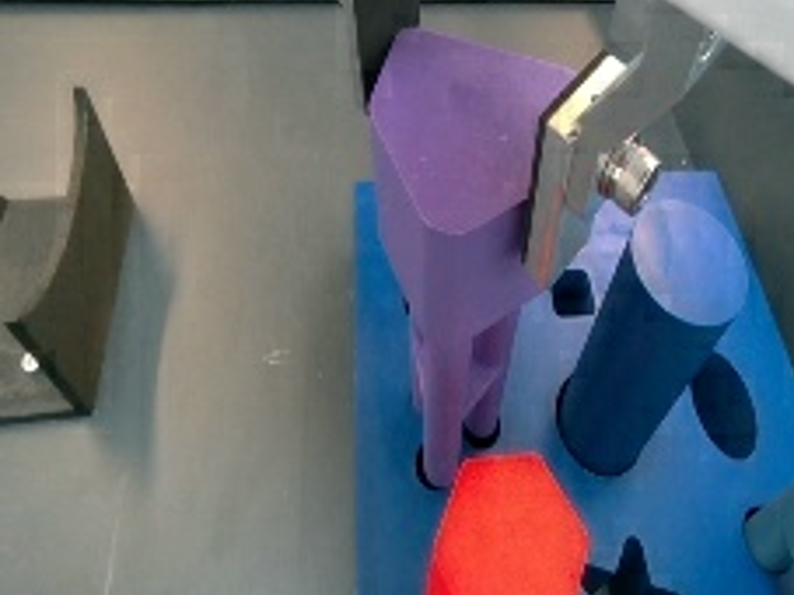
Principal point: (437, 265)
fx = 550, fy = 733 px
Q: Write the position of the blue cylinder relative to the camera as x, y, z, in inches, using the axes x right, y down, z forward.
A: (3.2, 0.2, 7.1)
